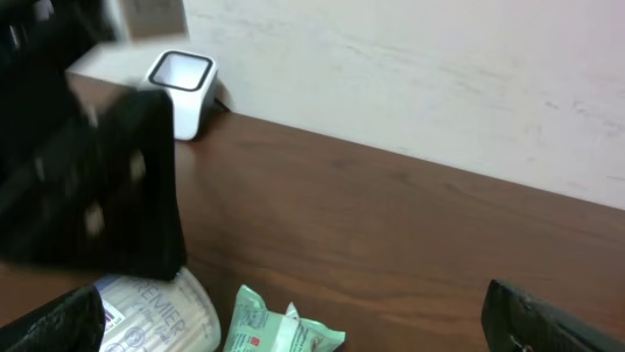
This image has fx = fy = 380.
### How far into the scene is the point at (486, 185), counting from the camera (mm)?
597

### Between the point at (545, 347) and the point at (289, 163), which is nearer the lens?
point at (545, 347)

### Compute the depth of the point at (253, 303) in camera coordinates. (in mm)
266

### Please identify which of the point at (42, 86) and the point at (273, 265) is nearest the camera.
point at (42, 86)

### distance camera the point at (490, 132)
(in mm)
584

